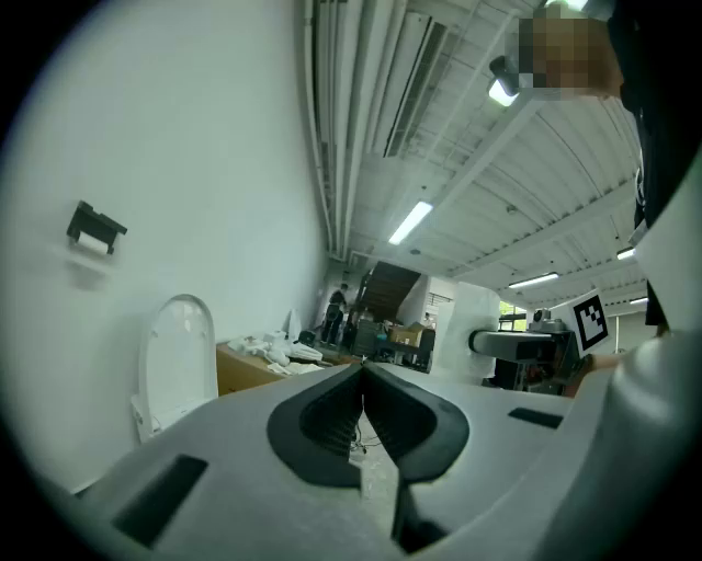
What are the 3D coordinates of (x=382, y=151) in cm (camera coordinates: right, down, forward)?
(29.1, -137.7, 150.6)

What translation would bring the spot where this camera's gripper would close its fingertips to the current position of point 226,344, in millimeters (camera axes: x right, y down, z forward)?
(-991, 444, 926)

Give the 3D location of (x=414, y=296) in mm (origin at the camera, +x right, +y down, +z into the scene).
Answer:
(1734, 489, 4703)

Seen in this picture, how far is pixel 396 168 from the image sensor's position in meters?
1.911

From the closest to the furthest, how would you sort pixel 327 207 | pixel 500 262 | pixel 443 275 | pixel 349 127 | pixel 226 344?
pixel 226 344, pixel 349 127, pixel 327 207, pixel 500 262, pixel 443 275

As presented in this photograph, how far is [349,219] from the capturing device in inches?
106.95

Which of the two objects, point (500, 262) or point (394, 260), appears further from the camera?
point (394, 260)

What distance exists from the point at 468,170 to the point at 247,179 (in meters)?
2.102

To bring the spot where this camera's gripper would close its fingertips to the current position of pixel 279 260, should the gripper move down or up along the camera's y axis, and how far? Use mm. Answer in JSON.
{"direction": "up", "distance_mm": 275}

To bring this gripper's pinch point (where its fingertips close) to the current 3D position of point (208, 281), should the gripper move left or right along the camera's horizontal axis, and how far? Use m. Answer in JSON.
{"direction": "left", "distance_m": 0.885}

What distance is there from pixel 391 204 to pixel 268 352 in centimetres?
268.4

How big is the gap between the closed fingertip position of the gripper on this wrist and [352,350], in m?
4.068

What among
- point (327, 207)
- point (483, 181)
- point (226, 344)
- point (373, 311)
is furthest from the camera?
point (373, 311)

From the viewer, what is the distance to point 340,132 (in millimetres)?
1231

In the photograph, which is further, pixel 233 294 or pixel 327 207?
pixel 327 207

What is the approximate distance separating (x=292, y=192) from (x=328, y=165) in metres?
0.644

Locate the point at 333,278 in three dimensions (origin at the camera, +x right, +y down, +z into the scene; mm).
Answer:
(-688, -31, 5387)

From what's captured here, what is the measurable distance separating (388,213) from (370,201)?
16.32 inches

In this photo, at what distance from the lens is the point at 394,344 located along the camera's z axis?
3549 millimetres

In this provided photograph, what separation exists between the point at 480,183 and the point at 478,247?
170.0 cm

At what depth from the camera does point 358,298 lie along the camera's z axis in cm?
516.9

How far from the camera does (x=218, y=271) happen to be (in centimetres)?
88.1

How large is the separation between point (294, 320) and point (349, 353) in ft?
6.221

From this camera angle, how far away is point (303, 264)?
270.3 cm

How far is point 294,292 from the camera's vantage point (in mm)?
2638

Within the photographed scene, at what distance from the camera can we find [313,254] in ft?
10.341
